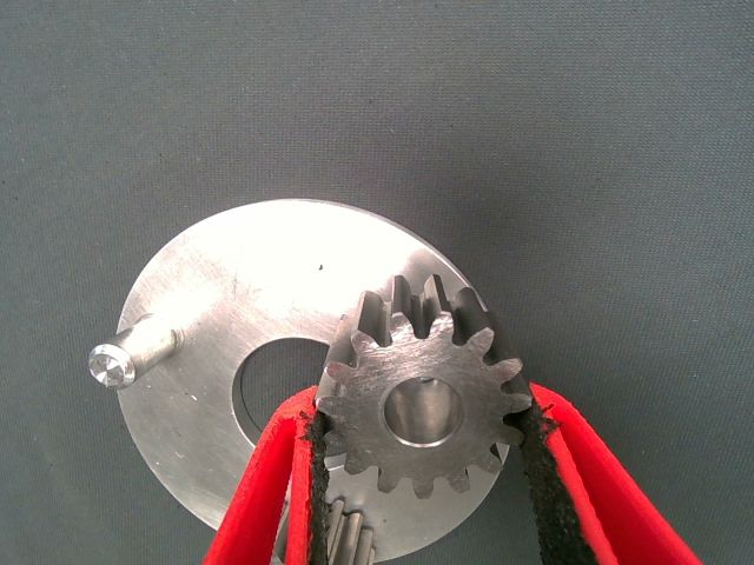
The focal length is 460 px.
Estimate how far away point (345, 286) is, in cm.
13.4
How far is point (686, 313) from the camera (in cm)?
13.5
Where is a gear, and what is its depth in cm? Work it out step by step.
Pixel: (423, 406)
Edges: (329, 448), (502, 335)
Size in pixels = sqrt((502 - 329)**2 + (448 - 335)**2) = 207 px
Actual size ~ 4.0 cm
Distance from the camera = focal length * actual size / size in pixels = 460 * 4.0 / 207 = 8.9 cm
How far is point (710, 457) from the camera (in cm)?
14.7
